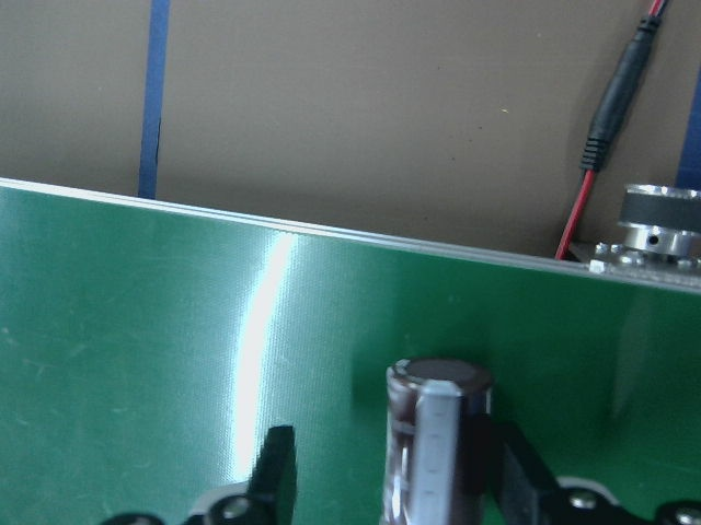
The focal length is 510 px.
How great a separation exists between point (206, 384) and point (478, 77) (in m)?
0.165

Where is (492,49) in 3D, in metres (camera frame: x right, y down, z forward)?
(0.056, -0.087, 0.210)

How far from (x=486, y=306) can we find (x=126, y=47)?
22.2 centimetres

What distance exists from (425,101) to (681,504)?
0.170 metres

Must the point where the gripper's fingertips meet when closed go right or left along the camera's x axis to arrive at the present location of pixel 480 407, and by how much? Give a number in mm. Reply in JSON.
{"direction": "right", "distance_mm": 25}

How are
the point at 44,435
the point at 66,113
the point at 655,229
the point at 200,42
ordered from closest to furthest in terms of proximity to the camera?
the point at 655,229
the point at 44,435
the point at 200,42
the point at 66,113

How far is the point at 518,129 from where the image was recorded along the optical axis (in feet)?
0.691

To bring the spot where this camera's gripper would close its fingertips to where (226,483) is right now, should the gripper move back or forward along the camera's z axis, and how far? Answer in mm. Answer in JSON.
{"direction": "forward", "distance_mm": 31}

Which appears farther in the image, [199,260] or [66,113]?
[66,113]

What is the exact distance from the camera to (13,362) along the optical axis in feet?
0.686

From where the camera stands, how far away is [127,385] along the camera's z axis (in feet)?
0.650

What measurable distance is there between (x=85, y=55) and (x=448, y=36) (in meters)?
0.187

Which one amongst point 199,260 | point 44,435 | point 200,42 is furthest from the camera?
point 200,42

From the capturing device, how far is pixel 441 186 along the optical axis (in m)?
0.222

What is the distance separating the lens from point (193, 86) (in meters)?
0.248

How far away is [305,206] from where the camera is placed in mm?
239

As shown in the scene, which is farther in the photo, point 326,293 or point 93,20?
point 93,20

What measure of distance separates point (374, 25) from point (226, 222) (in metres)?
0.112

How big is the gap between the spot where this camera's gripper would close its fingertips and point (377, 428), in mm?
14

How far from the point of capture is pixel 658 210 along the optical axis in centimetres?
16.3

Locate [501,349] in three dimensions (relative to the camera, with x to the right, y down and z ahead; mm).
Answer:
(45, 28, 160)

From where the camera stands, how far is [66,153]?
0.273 metres

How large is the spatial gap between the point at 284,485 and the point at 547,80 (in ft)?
0.589

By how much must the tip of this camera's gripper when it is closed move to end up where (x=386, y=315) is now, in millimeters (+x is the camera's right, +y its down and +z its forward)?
(-1, -41, 9)

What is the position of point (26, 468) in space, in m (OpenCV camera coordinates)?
(-0.140, 0.089, 0.213)

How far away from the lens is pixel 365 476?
176mm
